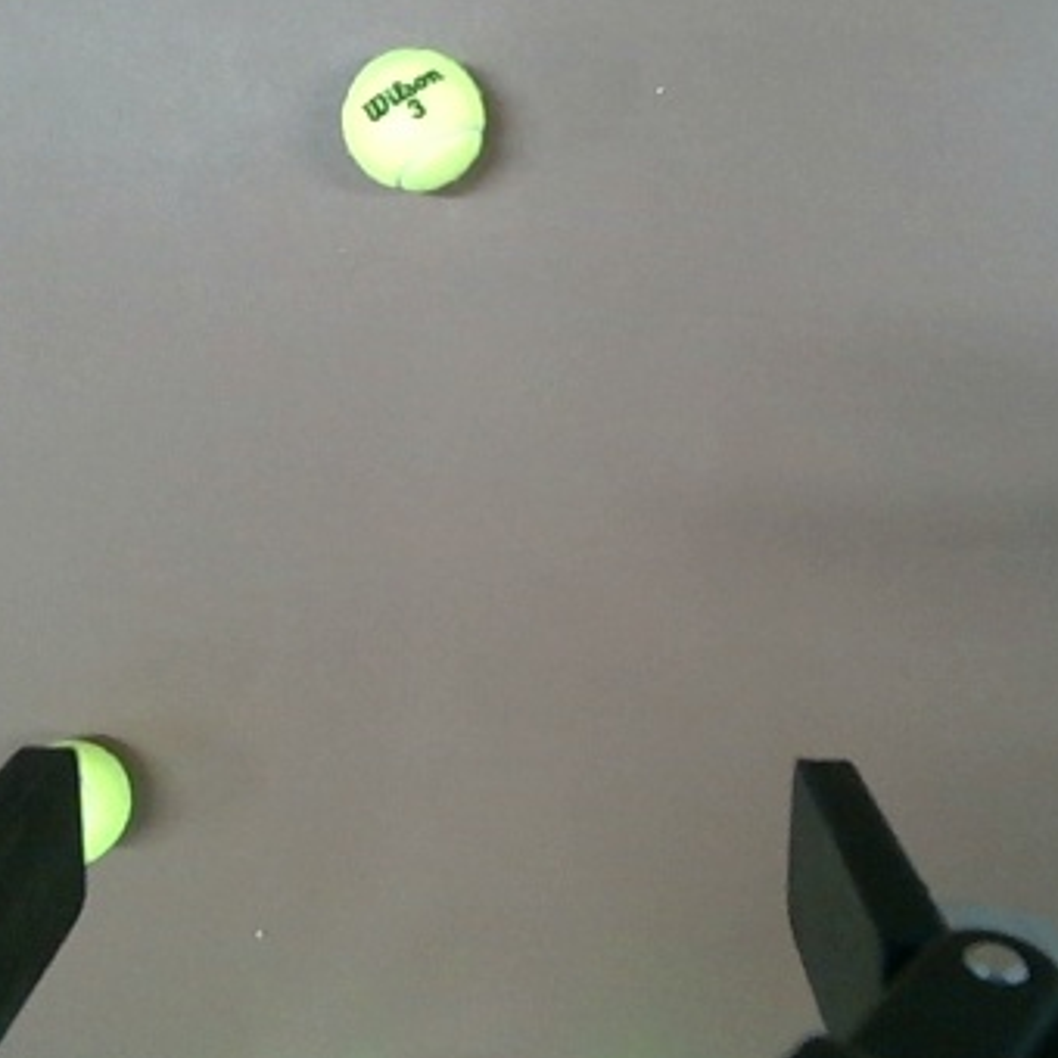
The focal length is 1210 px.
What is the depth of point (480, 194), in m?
0.629
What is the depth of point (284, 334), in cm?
64.9
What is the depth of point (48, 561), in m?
0.679
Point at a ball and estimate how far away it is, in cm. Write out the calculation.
Location: (412, 122)
Opposite edges: (413, 48), (413, 191)
Apparent size = 191 − 48 = 143 px
Actual size ≈ 6.7 cm
Depth = focal length × actual size ÷ apparent size = 1210 × 6.7 ÷ 143 = 56.7 cm
